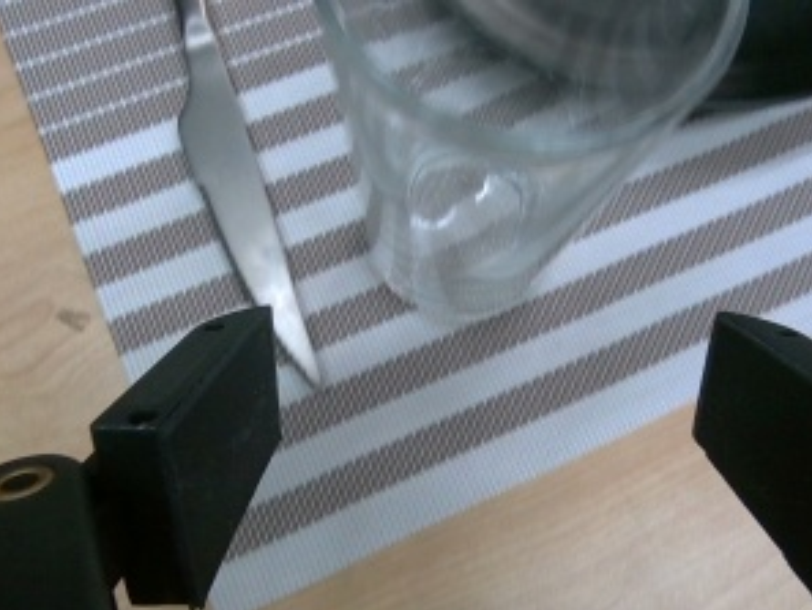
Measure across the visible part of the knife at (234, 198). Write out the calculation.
Actual size ≈ 1.9 cm
Edges: (208, 207), (265, 188)
Size in pixels = sqrt((265 - 208)^2 + (207 - 188)^2) = 60 px
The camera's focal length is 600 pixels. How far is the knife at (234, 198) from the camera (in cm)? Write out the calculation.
Distance = focal length * actual size / size in pixels = 600 * 1.9 / 60 = 19.0 cm
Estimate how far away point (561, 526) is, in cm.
17.2
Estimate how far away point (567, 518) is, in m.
0.17
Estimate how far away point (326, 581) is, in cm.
16.6
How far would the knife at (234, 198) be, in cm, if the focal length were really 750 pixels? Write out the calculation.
Distance = focal length * actual size / size in pixels = 750 * 1.9 / 60 = 23.8 cm
